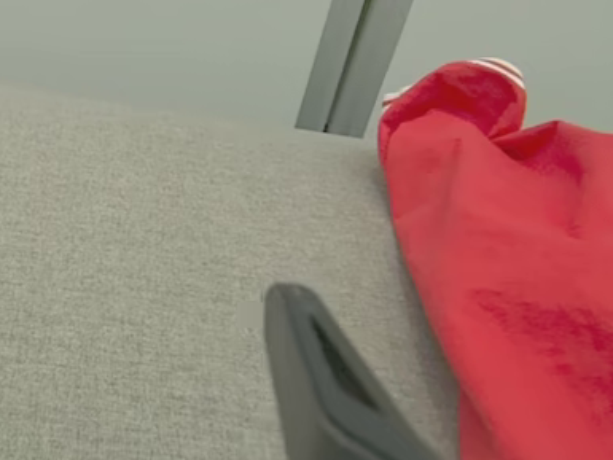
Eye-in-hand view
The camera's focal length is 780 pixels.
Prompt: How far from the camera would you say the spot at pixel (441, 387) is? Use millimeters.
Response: Around 310 mm.

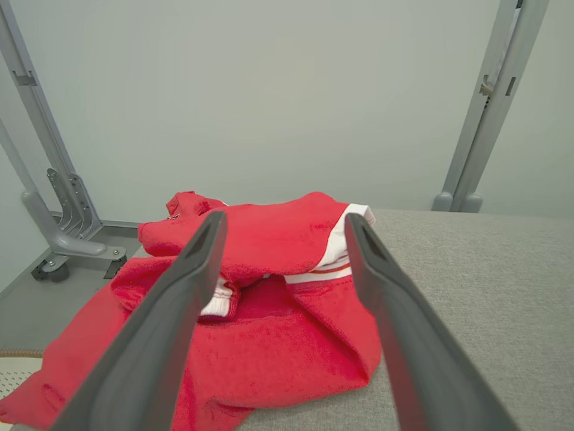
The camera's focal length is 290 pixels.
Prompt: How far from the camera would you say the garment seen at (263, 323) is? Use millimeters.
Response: Around 229 mm.

